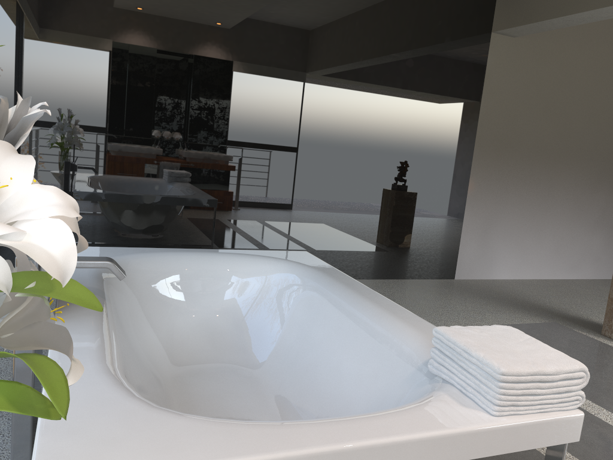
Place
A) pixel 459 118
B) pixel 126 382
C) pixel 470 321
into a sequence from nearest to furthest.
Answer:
1. pixel 126 382
2. pixel 470 321
3. pixel 459 118

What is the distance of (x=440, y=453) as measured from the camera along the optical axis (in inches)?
48.9

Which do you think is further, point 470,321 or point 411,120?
point 411,120

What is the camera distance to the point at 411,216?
4.84 meters

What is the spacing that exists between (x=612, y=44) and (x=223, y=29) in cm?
403

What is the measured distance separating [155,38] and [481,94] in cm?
291

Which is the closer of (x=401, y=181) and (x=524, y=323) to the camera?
(x=524, y=323)

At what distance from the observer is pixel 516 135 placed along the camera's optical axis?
5.13 metres

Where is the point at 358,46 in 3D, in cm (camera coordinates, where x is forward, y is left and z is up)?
(434, -42, 146)

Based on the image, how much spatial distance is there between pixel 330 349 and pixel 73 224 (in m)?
1.68

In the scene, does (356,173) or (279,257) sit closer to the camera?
(279,257)

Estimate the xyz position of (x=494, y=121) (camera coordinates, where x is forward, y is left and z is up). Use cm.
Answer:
(500, -178, 97)

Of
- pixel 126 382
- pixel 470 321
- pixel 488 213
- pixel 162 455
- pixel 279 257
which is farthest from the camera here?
pixel 488 213

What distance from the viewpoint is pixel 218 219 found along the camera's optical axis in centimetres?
415

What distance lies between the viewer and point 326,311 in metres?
2.42

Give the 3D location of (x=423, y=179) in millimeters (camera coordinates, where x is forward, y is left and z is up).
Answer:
(4817, -1062, 405)

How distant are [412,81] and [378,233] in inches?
53.1

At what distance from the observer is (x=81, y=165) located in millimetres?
3709

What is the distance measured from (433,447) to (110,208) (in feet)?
10.4

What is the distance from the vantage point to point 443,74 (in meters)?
4.70

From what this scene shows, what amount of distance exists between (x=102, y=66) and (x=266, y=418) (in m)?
2.71

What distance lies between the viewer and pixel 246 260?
9.40 ft

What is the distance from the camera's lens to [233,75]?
4000mm
